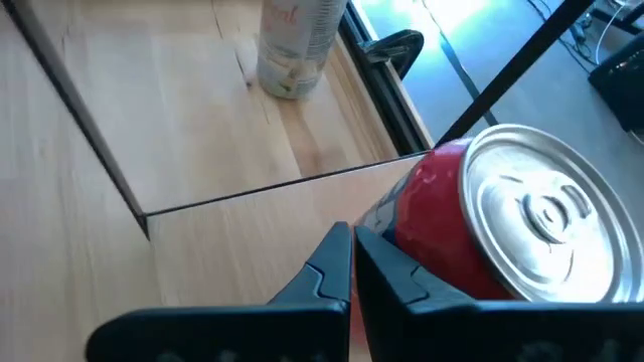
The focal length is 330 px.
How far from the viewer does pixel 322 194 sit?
0.199 metres

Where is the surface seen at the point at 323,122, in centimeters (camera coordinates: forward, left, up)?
(28.3, 0.5, 5.2)

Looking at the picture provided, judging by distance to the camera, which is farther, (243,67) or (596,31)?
(596,31)

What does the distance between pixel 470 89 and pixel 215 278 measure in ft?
6.264

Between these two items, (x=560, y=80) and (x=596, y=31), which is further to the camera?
(x=596, y=31)

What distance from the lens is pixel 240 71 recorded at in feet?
0.923

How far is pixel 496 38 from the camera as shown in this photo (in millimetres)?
2095

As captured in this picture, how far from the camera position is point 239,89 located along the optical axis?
27.3cm

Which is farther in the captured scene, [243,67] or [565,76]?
[565,76]

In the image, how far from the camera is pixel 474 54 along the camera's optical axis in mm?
1942

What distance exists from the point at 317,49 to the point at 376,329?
0.226 m

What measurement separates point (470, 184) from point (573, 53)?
9.623 ft

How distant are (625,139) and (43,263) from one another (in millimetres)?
2739

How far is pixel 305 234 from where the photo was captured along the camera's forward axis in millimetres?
185

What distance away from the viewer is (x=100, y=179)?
0.688 ft

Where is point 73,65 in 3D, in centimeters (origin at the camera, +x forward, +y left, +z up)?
(23.9, 18.9, 8.6)

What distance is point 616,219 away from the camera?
4.27 inches

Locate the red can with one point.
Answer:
[483,226]
